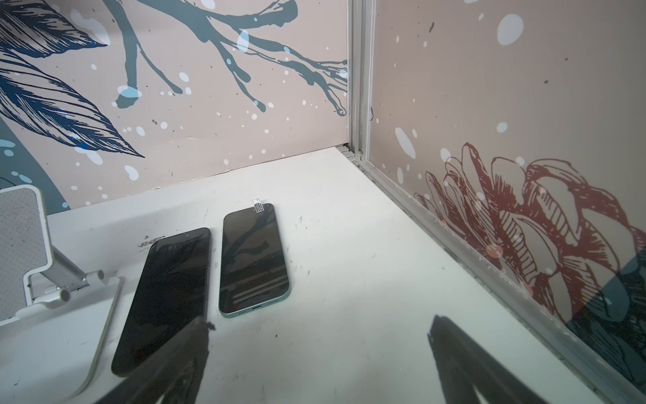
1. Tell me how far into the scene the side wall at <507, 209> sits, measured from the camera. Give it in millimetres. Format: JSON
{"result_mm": 259}
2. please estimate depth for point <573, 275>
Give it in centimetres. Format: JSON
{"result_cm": 21.6}
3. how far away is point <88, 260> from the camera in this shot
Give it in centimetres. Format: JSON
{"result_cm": 28.8}
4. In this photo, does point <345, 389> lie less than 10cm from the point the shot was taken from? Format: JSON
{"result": false}
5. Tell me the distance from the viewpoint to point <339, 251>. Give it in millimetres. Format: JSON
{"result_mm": 270}
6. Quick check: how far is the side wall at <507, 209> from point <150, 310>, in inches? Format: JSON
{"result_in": 15.4}
